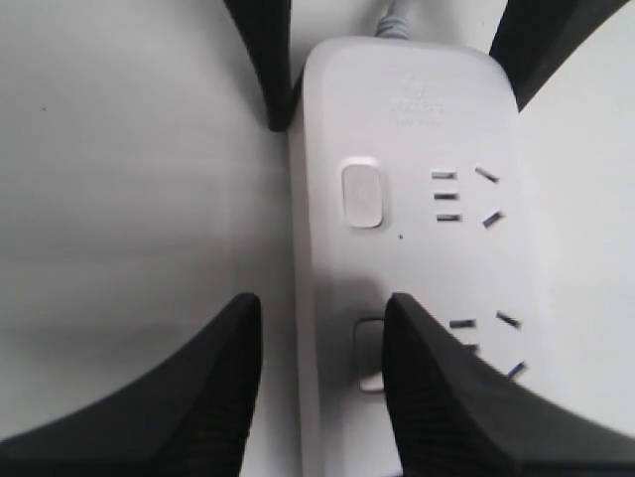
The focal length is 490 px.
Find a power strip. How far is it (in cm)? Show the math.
Position in the image: (409, 196)
Edges: (295, 259), (532, 250)
Span in the image = √((532 - 295)² + (259 - 250)²) = 237 px
Real span ≈ 6.9 cm
Distance = focal length · real span / span in the image = 490 · 6.9 / 237 = 14.3 cm
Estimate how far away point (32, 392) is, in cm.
13.1
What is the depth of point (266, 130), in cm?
16.2
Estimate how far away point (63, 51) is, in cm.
15.2
